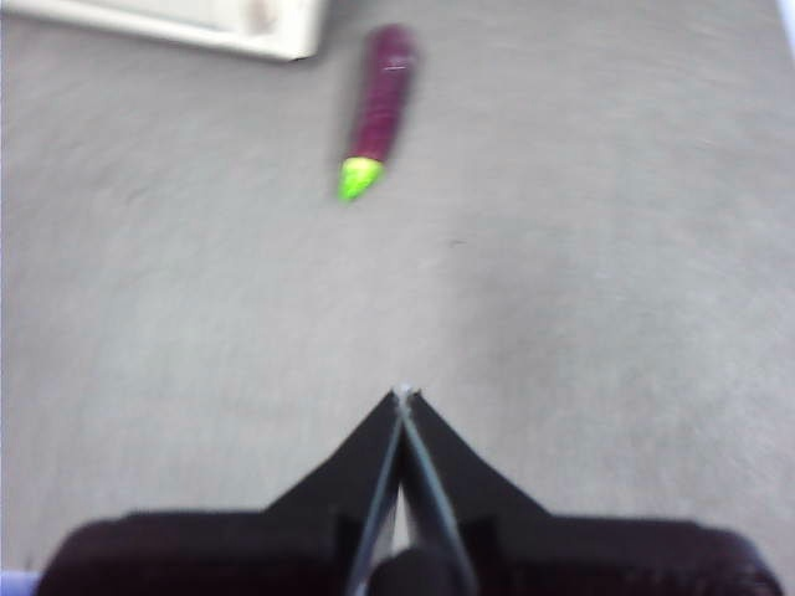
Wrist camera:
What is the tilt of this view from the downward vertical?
25 degrees
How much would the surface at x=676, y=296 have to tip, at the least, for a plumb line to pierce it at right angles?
0 degrees
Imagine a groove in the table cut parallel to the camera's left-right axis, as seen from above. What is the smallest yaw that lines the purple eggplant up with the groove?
82 degrees
